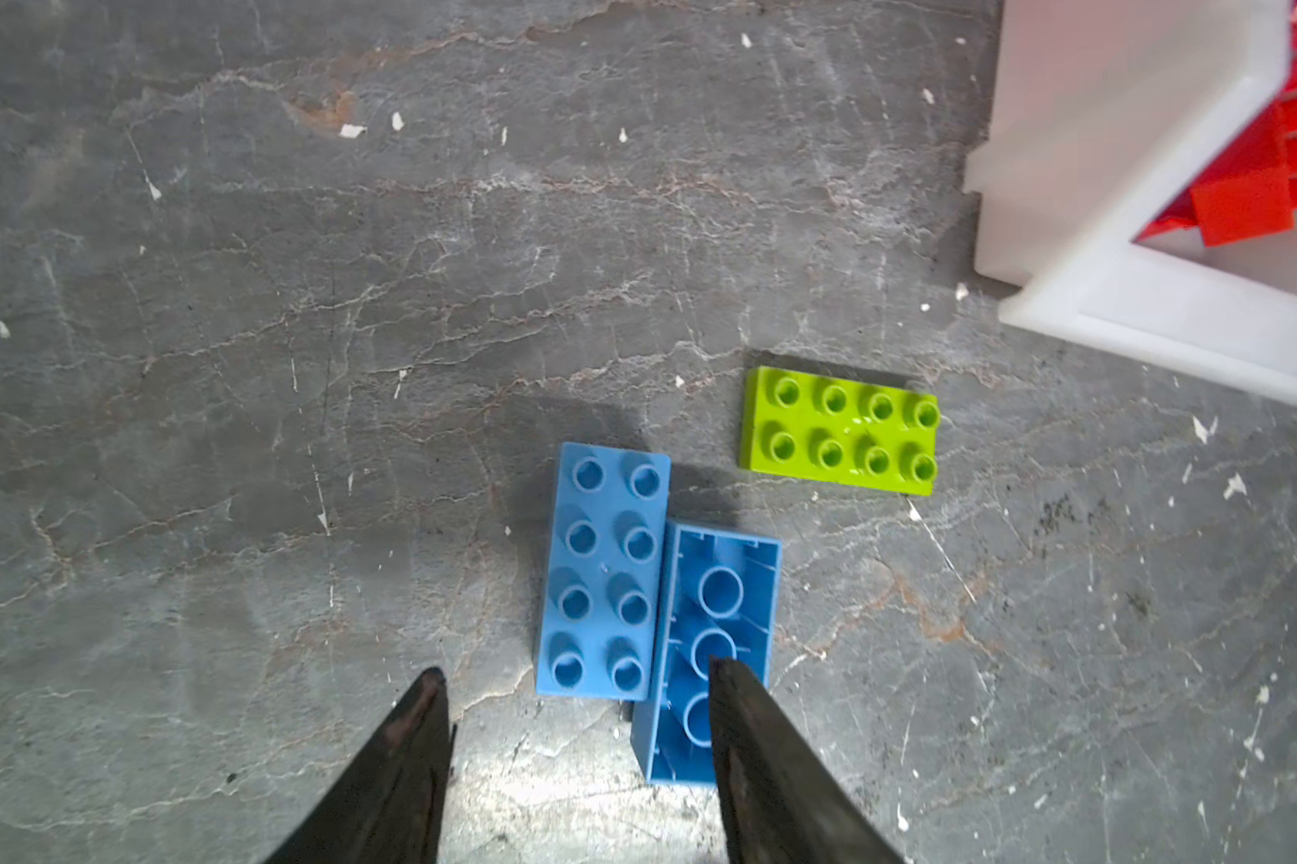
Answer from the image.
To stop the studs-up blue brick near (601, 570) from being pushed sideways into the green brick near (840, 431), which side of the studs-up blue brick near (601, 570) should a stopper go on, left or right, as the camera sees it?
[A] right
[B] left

[A]

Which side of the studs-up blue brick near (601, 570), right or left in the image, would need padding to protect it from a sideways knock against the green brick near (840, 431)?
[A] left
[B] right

[B]

